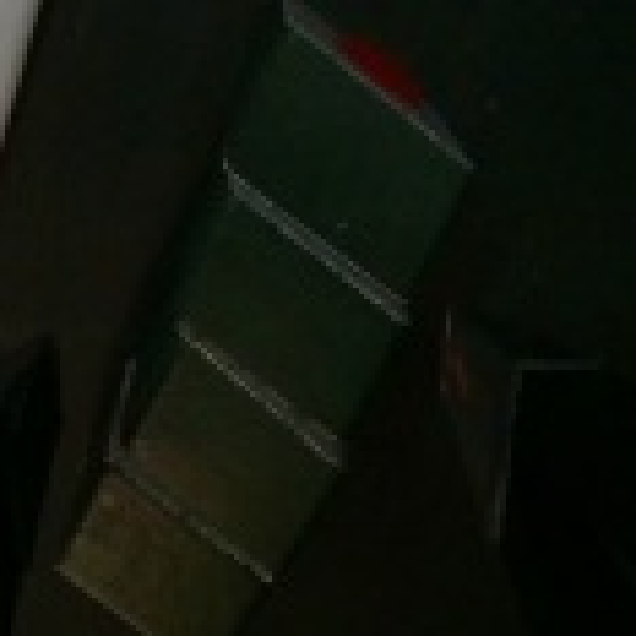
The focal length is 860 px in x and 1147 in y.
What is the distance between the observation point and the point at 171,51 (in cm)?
18.5

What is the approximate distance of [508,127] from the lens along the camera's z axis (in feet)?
0.632

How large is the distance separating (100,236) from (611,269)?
0.380 ft

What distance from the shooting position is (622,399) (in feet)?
0.364

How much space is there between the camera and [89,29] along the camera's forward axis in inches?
7.21

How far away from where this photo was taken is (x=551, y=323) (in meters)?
0.202

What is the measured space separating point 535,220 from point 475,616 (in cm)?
7.8

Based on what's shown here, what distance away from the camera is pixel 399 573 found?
8.69 inches

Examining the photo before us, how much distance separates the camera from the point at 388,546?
8.61 inches

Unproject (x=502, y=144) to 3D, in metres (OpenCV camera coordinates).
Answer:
(0.040, -0.029, 0.193)

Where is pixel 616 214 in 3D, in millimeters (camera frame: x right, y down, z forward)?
(65, -17, 198)

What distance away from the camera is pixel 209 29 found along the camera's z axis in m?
0.184

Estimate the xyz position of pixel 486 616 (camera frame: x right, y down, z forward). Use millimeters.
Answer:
(42, 56, 224)

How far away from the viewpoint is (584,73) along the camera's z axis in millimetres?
190
